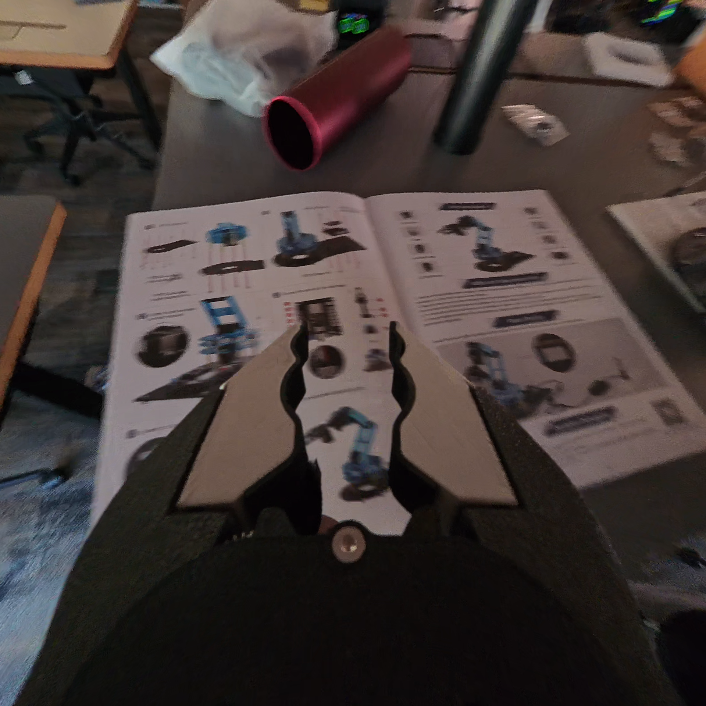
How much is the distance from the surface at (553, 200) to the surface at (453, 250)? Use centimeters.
15.5
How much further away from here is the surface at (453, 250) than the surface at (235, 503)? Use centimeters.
21.1
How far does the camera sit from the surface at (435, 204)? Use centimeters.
29.8
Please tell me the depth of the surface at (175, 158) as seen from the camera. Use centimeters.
28.6
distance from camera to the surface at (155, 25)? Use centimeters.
255.8
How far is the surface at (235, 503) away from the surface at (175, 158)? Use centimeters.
34.7
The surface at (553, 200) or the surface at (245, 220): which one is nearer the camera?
surface at (245, 220)
